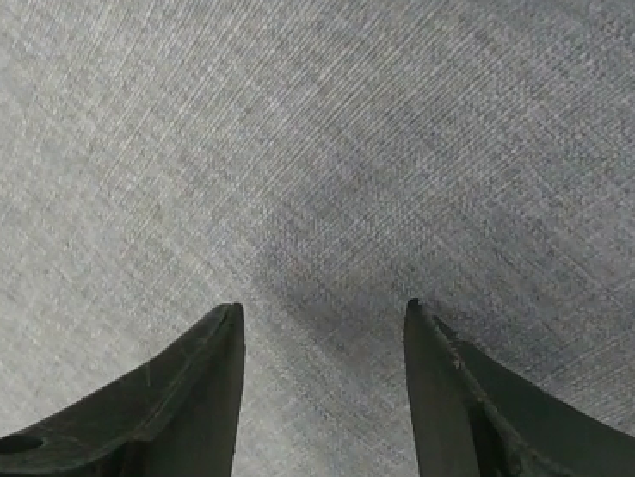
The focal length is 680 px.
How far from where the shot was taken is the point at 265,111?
14.4 centimetres

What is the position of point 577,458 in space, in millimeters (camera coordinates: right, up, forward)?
(25, -21, 65)

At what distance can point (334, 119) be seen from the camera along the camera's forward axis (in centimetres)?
13.8

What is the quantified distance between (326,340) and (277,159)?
0.047 m

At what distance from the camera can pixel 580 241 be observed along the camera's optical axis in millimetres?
128

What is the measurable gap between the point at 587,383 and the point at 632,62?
67 millimetres

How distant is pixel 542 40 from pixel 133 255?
0.116 metres

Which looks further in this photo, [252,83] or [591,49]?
[252,83]

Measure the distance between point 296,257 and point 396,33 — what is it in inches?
2.25

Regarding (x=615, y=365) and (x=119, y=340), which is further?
(x=119, y=340)

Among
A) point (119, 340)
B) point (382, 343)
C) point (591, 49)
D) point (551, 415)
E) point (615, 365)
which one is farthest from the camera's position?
point (119, 340)

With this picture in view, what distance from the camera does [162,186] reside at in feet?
0.544

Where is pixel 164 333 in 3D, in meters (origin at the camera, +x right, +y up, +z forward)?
(-0.043, -0.026, 0.190)

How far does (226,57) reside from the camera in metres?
0.142

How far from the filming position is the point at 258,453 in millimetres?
197

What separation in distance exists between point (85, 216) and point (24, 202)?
0.021 m

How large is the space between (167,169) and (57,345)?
0.085 meters

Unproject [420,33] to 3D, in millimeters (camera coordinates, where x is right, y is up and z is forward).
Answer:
(19, 37, 123)

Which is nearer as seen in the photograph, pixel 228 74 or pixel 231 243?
pixel 228 74

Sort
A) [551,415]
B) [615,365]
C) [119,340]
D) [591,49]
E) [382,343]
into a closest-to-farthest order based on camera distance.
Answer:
[551,415], [591,49], [615,365], [382,343], [119,340]

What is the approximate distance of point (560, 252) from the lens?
0.131 metres

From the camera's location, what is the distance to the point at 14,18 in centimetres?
16.1

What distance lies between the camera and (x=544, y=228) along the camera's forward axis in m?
0.130
